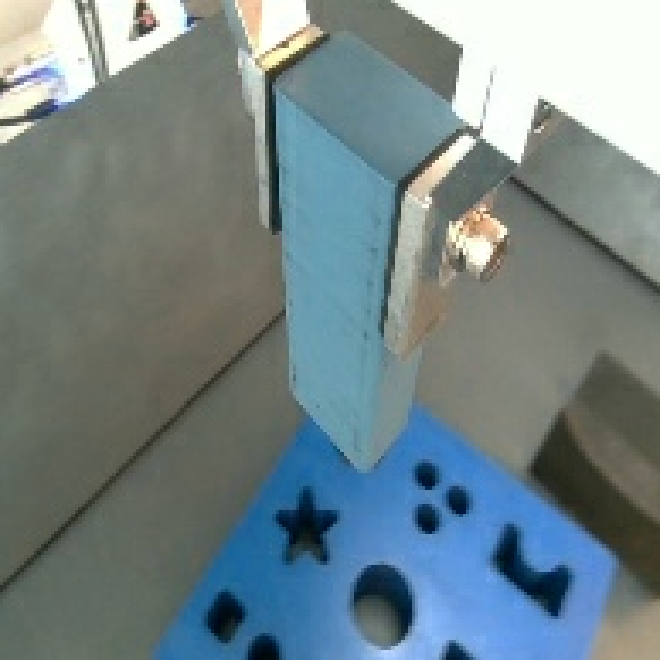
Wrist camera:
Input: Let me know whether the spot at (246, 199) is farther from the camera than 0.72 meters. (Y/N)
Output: N
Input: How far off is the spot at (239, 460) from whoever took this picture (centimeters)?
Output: roughly 45 centimeters
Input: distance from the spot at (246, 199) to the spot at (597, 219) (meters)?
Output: roughly 0.38 meters
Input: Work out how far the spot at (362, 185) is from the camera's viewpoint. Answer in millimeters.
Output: roughly 121 millimeters
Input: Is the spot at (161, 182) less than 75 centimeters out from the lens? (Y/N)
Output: Y
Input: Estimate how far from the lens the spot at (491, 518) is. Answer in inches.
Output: roughly 15 inches
